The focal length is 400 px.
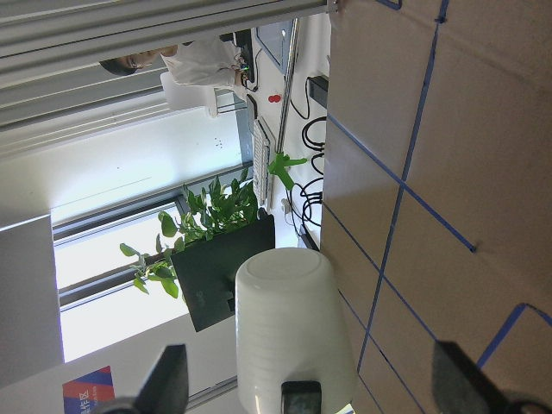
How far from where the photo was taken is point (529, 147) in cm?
41.9

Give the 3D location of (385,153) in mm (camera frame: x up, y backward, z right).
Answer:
(88, -661, 177)

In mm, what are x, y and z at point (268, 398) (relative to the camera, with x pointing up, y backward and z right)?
(-119, -248, -6)

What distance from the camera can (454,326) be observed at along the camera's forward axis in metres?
0.644

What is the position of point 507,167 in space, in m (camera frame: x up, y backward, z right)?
(0.044, -0.451, 0.259)

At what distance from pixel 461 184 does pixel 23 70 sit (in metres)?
0.574

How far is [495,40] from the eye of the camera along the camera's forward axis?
0.413 m

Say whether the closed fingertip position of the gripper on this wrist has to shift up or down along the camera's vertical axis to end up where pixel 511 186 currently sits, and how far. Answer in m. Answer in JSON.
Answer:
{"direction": "up", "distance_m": 0.081}

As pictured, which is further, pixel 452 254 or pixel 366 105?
pixel 366 105

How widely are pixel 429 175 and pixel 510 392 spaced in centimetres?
33.3

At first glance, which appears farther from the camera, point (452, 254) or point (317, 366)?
point (452, 254)

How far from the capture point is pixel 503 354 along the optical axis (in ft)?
1.843

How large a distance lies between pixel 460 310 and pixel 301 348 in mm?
472

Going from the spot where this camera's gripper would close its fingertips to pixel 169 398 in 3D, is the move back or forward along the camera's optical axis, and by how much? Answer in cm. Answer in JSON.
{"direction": "back", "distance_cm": 3.7}

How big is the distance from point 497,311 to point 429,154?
23.3 cm

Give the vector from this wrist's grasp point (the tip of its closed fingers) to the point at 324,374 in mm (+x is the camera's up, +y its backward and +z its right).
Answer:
(-43, -81, 16)

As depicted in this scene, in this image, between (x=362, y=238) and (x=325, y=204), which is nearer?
(x=362, y=238)

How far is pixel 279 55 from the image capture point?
40.20 inches

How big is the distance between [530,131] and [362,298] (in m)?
0.608

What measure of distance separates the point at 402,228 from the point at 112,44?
1.716 feet

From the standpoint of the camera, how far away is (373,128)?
66.5cm

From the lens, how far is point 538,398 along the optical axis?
20.70 inches

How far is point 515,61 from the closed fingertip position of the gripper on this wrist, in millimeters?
389

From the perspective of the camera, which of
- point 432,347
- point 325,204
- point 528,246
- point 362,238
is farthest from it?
point 325,204

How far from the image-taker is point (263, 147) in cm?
141.9

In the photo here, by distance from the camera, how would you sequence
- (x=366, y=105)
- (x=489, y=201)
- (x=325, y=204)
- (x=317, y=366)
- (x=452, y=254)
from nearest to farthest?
(x=317, y=366) < (x=489, y=201) < (x=452, y=254) < (x=366, y=105) < (x=325, y=204)

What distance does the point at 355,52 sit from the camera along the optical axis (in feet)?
2.100
